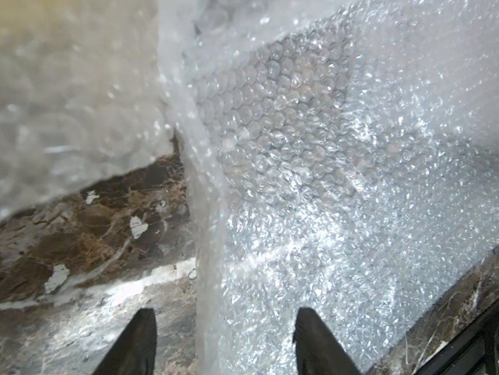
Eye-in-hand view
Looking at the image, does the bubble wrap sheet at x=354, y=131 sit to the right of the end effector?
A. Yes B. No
A

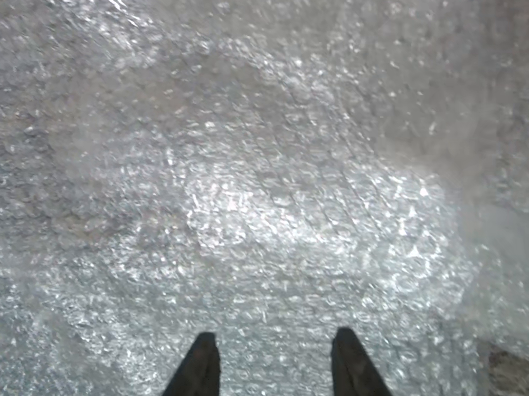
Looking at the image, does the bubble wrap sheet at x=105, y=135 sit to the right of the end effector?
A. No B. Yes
A

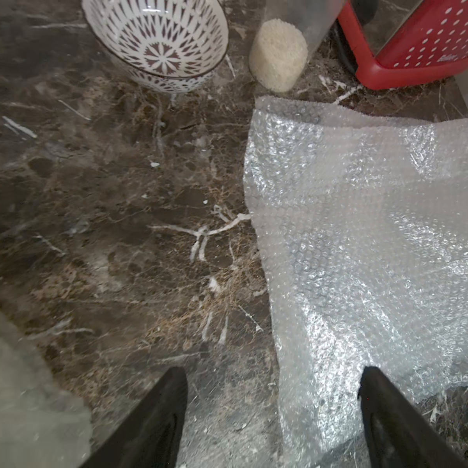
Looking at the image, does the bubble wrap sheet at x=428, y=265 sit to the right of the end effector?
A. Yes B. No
A

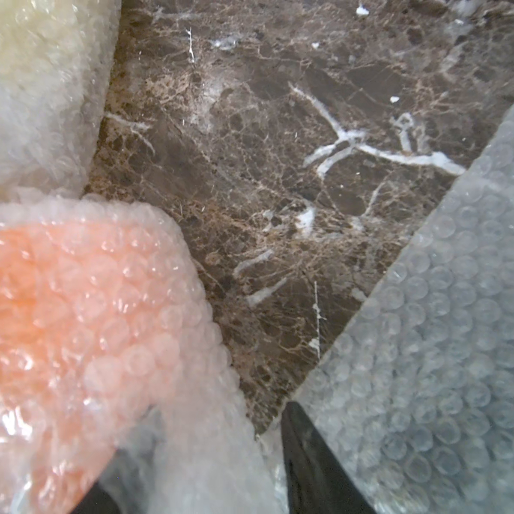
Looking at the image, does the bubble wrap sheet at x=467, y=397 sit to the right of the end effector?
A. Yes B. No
A

